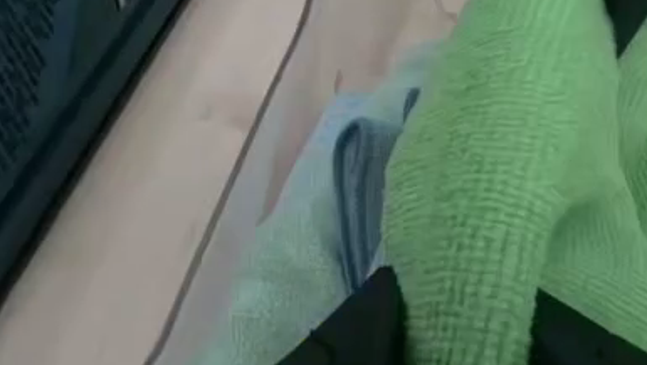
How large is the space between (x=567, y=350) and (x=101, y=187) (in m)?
0.241

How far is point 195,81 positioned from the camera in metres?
0.307

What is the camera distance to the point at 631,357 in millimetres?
62

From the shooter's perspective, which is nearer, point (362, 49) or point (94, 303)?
point (94, 303)

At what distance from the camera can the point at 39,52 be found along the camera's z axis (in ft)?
2.169

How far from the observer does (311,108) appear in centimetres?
30.8

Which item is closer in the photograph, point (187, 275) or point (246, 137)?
point (187, 275)

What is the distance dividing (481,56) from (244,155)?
0.197 m

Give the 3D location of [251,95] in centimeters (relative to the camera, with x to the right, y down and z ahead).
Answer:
(-3.8, -4.8, 30.7)

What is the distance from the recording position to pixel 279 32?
0.335 metres

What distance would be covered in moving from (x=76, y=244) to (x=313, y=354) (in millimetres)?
210

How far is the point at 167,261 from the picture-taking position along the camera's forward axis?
0.251m

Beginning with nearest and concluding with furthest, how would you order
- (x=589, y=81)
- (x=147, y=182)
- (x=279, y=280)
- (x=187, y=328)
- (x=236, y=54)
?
1. (x=589, y=81)
2. (x=279, y=280)
3. (x=187, y=328)
4. (x=147, y=182)
5. (x=236, y=54)

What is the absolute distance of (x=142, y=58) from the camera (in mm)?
304

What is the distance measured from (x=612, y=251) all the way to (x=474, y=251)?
6.1 centimetres

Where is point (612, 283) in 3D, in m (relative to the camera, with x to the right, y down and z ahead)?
(0.068, 0.024, 0.119)

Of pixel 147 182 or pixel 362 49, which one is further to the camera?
pixel 362 49

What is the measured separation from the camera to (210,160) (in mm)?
282

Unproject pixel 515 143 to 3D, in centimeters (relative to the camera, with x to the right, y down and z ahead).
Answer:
(3.2, -0.7, 8.9)

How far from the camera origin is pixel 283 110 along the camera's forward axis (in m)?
0.304

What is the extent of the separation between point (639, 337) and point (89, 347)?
0.662 ft

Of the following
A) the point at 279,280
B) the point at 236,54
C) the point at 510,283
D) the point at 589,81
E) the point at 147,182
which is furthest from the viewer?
the point at 236,54
